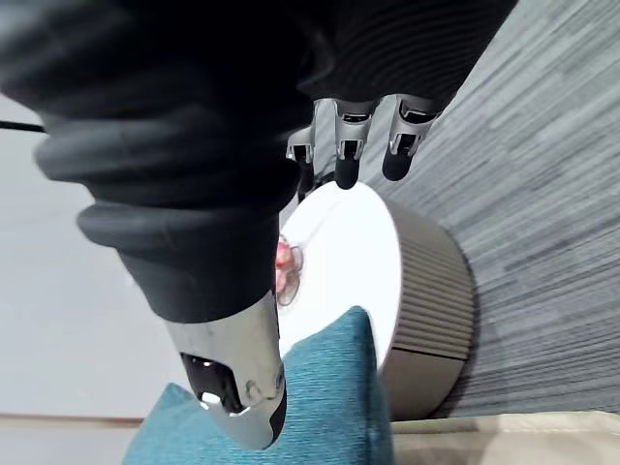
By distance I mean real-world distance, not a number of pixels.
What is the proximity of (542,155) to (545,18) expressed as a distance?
13.49 inches

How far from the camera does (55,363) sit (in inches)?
27.96

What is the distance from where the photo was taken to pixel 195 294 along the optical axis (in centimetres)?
6.1

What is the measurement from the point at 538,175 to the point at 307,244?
0.513 m

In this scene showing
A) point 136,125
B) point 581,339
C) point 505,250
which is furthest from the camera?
point 505,250

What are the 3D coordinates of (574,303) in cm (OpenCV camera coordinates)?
(46.2, 10.1, 49.1)

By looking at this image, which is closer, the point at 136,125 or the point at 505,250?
the point at 136,125

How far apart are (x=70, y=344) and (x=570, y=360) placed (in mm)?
1074

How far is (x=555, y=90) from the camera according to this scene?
618 millimetres

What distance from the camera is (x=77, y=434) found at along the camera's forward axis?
2.145ft

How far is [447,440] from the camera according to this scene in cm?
25.8

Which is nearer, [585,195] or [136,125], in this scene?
[136,125]

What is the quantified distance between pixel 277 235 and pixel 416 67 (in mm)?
54

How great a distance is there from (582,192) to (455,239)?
24.4 cm

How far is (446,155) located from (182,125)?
0.897m

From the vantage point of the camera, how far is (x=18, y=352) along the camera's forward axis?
688 millimetres

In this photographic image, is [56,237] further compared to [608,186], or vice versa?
[56,237]

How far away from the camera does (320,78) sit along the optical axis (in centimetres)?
6.1

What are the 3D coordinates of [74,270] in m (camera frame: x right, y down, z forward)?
(-0.673, 0.079, 0.861)

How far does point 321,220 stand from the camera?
0.724 metres

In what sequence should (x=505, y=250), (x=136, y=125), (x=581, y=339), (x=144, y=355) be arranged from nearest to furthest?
(x=136, y=125) < (x=581, y=339) < (x=505, y=250) < (x=144, y=355)

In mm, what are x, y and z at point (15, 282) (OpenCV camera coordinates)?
(-766, 102, 770)

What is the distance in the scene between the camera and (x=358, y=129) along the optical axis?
0.149 m
